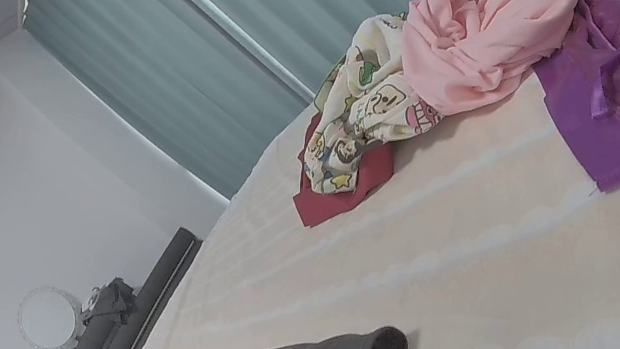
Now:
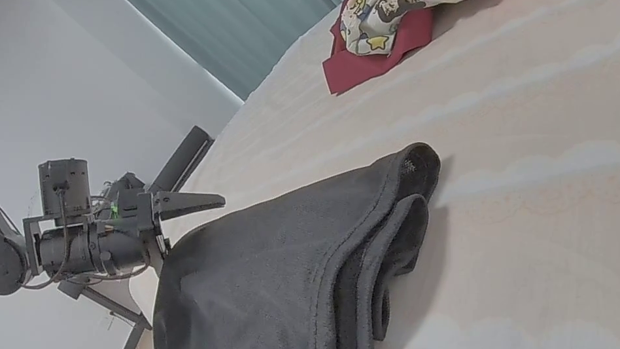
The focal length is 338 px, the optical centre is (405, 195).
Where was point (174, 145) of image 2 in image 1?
[161, 249]
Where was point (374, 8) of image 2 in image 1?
[333, 151]
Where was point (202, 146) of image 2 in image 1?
[189, 247]
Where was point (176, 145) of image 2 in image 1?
[163, 248]
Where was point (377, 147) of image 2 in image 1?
[349, 308]
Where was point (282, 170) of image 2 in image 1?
[265, 308]
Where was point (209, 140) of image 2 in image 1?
[196, 241]
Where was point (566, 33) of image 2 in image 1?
[516, 187]
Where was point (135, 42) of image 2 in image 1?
[116, 147]
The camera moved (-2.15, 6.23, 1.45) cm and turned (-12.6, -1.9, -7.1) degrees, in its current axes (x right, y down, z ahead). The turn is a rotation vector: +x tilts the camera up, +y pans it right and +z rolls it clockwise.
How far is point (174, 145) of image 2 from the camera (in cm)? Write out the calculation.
In image 1: (161, 249)
Lens distortion: too large to triangulate
Depth: about 241.8 cm
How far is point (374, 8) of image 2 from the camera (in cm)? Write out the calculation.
In image 1: (333, 151)
Lens distortion: too large to triangulate
Depth: about 33.1 cm
